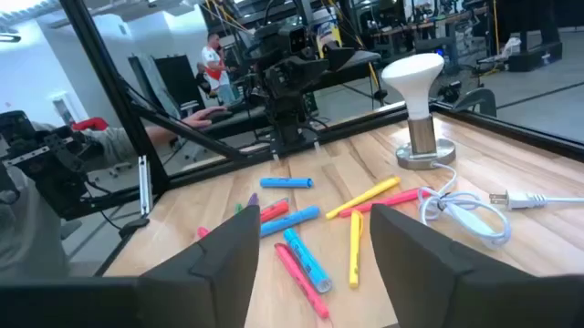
If I drew a straight line from the surface at (445, 302) to the surface at (346, 101), how long would it be (m)? A rough figure will do.
=> 3.51 metres.
I need to know which is nearer the camera, the surface at (354, 208) or the surface at (346, 101).
=> The surface at (354, 208).
The surface at (152, 163) is it farther from camera than the surface at (279, 304)? Reply YES or NO.
=> YES.
